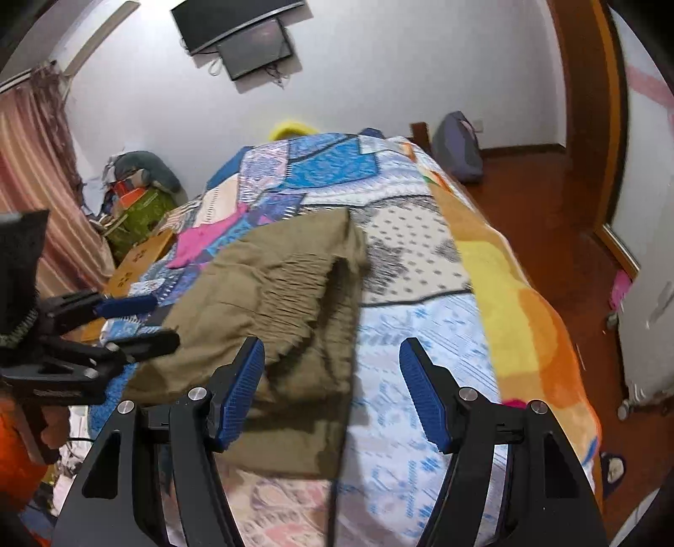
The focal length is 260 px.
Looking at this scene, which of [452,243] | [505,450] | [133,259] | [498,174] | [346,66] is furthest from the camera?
[498,174]

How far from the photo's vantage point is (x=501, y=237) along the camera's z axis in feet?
1.101

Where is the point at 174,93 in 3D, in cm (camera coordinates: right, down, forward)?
(-100.7, -121.2, 113.6)

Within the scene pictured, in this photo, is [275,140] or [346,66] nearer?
[346,66]

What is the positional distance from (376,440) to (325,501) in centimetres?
6.2

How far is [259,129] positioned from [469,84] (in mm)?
1385

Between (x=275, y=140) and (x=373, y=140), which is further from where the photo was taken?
(x=275, y=140)

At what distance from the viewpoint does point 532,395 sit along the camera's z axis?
0.165 metres

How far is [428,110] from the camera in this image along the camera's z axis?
4.226ft

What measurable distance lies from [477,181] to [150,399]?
1630mm

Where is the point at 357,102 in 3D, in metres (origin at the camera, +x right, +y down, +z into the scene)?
(0.165, -1.059, 1.285)

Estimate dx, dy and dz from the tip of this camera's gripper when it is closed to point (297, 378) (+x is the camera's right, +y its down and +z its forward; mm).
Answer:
(-23, 30, 37)

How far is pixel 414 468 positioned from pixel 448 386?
116 millimetres

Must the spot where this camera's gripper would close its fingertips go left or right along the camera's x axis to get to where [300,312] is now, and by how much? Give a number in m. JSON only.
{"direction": "left", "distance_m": 0.025}

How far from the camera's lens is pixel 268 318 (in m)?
0.210

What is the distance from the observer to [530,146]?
4.426 feet

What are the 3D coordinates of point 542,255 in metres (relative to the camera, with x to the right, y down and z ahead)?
(0.921, -0.104, 0.844)

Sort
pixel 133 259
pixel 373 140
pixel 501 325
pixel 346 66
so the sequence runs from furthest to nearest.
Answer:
pixel 346 66 → pixel 133 259 → pixel 373 140 → pixel 501 325

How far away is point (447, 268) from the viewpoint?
27.4cm

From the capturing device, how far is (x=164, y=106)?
1.183m

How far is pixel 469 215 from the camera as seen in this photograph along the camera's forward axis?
0.379 m

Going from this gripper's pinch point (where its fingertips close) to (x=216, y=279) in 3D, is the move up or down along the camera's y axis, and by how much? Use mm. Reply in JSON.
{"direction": "up", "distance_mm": 37}

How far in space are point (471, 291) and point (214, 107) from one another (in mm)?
1726

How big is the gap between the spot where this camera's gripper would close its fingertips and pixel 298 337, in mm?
67

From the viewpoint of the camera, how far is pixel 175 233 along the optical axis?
91.5 cm

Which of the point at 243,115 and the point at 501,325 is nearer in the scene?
the point at 501,325

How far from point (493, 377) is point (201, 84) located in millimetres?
1865
